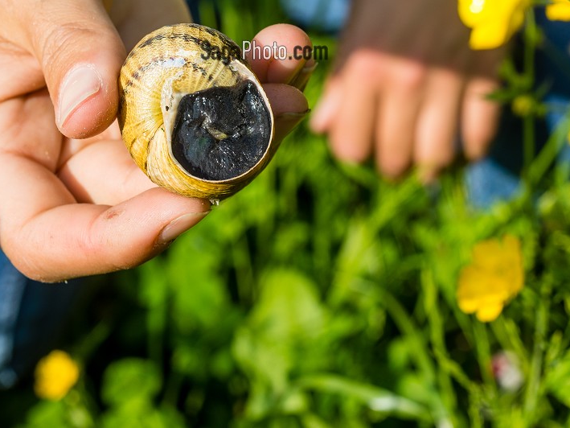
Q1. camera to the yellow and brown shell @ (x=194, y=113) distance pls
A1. 31.5 centimeters

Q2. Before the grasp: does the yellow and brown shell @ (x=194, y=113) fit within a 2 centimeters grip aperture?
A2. nope

